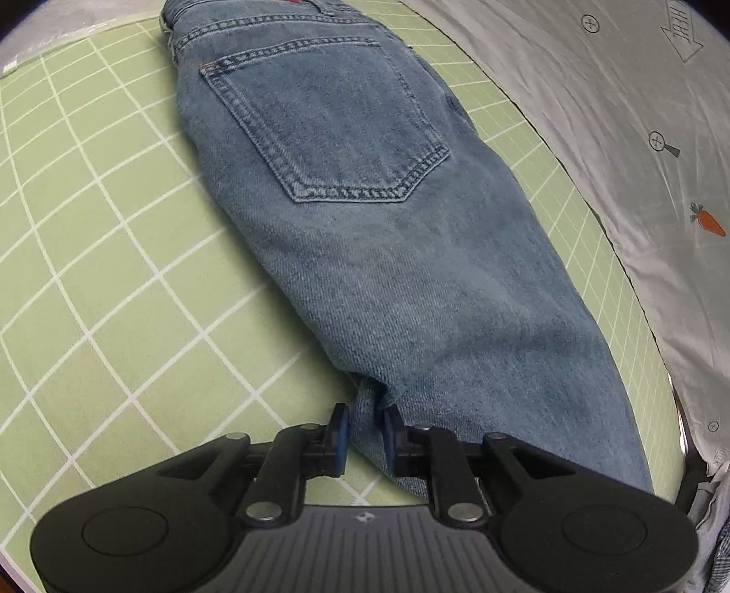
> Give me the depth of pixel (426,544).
Approximately 0.052 meters.
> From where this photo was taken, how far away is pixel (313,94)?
Approximately 0.169 meters.
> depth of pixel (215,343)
Approximately 0.146 meters.
